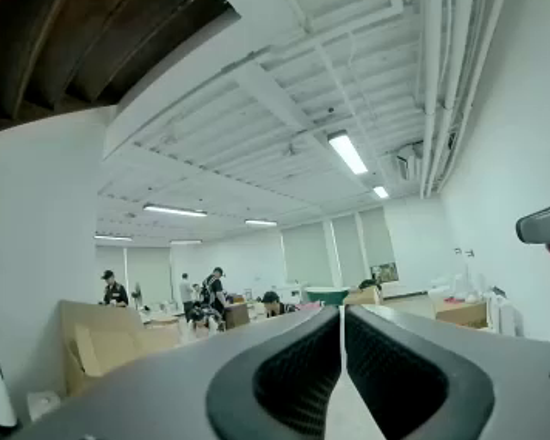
- 3D dist the surface at (380, 118) to the surface at (451, 267): 3.37 m.
- camera-to-surface at (145, 155) distance: 2.54 m.
- the surface at (303, 76) camera distance: 1.60 m.
- distance between the surface at (353, 156) and the surface at (145, 155): 2.30 m.
- farthest of the surface at (164, 153) and the surface at (451, 267): The surface at (451, 267).
- the surface at (353, 156) camera range: 2.30 m.
